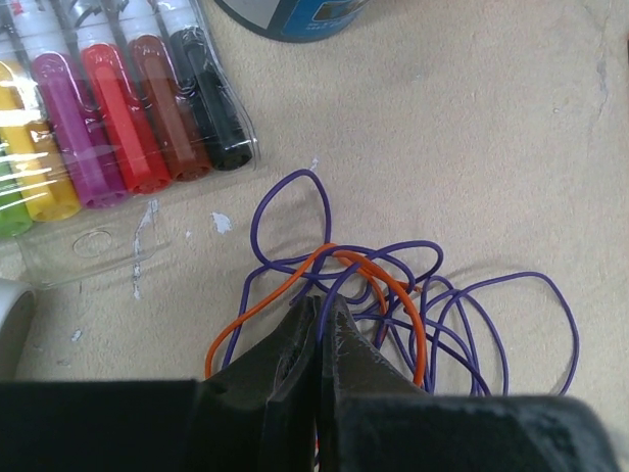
**Suppose two grippers wait at opposite side edges of the image. Which one, right or left, has the shorter reach to the marker pack @ <77, 111>?**
Left

**Would lifting the marker pack @ <77, 111> straight up in the picture leave it on the right side of the image?**
No

